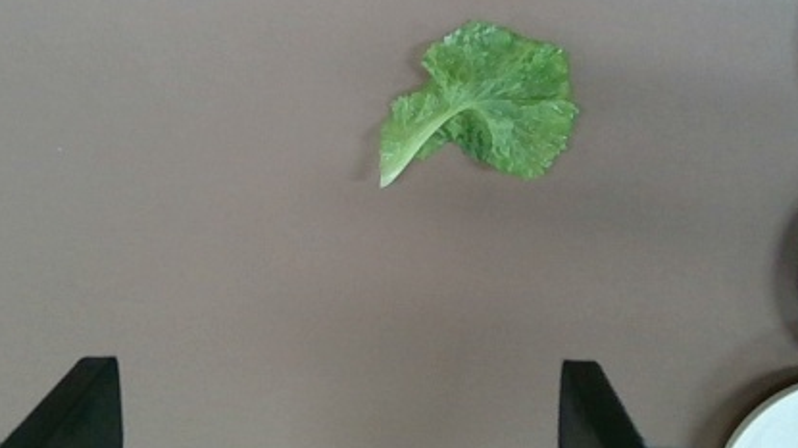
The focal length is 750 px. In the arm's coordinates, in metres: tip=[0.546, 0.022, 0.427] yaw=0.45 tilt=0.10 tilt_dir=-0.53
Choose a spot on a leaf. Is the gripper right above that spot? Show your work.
Leaf: at (493, 99)
Going straight down, the gripper lands at: (344, 109)
Offset right in the image ≈ 0.116 m
Offset up in the image ≈ 0.007 m
Image right, in the arm's axes = (cos(yaw), sin(yaw)) = (cos(0.45), sin(0.45)) = (0.900, 0.435)
Image up, in the arm's axes = (-sin(yaw), cos(yaw)) = (-0.435, 0.900)
Move = offset right × image right + offset up × image up = 0.116 × (0.900, 0.435) + 0.007 × (-0.435, 0.900) = (0.101, 0.057) m
Goal = tip + move = (0.546, 0.022) + (0.101, 0.057) = (0.647, 0.079) m
Length of the move = √(0.101² + 0.057²) = 0.116 m
Lined up (within 0.02 m)? 0.116 ≥ 0.02, so no
